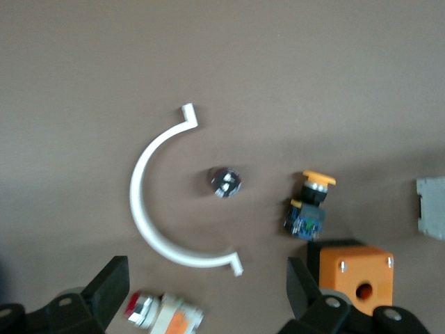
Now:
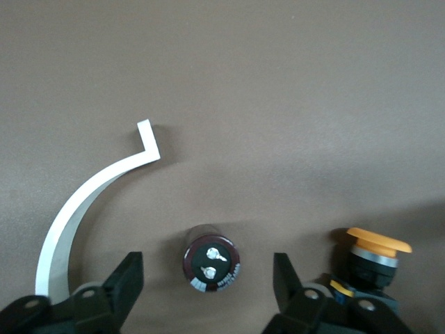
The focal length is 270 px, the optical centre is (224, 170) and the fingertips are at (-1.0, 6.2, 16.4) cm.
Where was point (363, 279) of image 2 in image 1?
[308, 199]
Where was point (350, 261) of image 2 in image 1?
[302, 189]
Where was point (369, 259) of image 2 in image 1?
[312, 188]
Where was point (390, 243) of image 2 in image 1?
[325, 179]
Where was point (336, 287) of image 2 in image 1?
[293, 203]
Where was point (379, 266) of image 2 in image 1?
[317, 192]
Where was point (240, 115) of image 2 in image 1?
[243, 100]
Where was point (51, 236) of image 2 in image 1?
[139, 167]
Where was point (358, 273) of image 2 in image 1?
[305, 195]
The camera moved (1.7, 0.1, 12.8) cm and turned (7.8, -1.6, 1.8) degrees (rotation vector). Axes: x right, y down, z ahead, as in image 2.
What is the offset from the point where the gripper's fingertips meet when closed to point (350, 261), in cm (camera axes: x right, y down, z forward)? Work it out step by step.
In image 1: (302, 189)
Lens distortion: small
Corrected for the turn = (302, 189) rotated by (-7.8, 1.6, -1.8) degrees = (313, 224)
Shift in x = 313 − 350 = -37 px
Pixels from centre = 313 − 224 = 89 px
Depth = (focal length × move right − pixels from centre × move ahead) ÷ shift = (270 × 1.7 − 89 × 12.8) ÷ (-37) = (459 − 1139.2) ÷ (-37) = -680.2 ÷ (-37) = 18.4 cm
Right of the camera = (x − centre x) × depth ÷ focal length = (350 − 224) × 18.4 ÷ 270 = 8.6 cm
Down from the camera = (y − centre y) × depth ÷ focal length = (261 − 170) × 18.4 ÷ 270 = 6.2 cm
Offset = (right, down, depth) − fingertips = (8.6, 6.2, 18.4) − (-1.0, 6.2, 16.4) = (9.6, 0.0, 2.0) cm
Between the fingers? no
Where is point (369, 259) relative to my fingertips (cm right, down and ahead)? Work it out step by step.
In image 1: (312, 188)
Lens distortion: small
Corrected for the turn = (312, 188) rotated by (-7.8, 1.6, -1.8) degrees = (323, 223)
Shift in x = 323 − 369 = -46 px
Pixels from centre = 323 − 224 = 99 px
Depth = (focal length × move right − pixels from centre × move ahead) ÷ shift = (270 × 1.7 − 99 × 12.8) ÷ (-46) = (459 − 1267.2) ÷ (-46) = -808.2 ÷ (-46) = 17.6 cm
Right of the camera = (x − centre x) × depth ÷ focal length = (369 − 224) × 17.6 ÷ 270 = 9.5 cm
Down from the camera = (y − centre y) × depth ÷ focal length = (259 − 170) × 17.6 ÷ 270 = 5.8 cm
Offset = (right, down, depth) − fingertips = (9.5, 5.8, 17.6) − (-1.0, 6.2, 16.4) = (10.5, -0.4, 1.2) cm
Between the fingers? no
